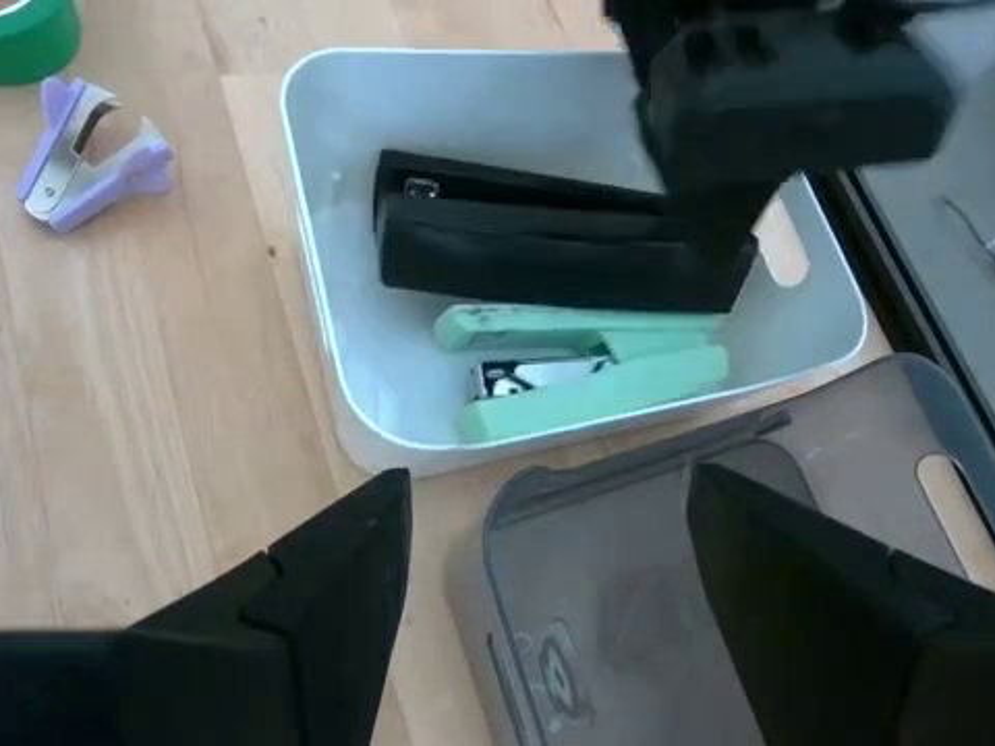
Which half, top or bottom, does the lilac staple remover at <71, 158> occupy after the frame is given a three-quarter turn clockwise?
Bottom

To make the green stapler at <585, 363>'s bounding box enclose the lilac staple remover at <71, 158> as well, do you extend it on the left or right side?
Left

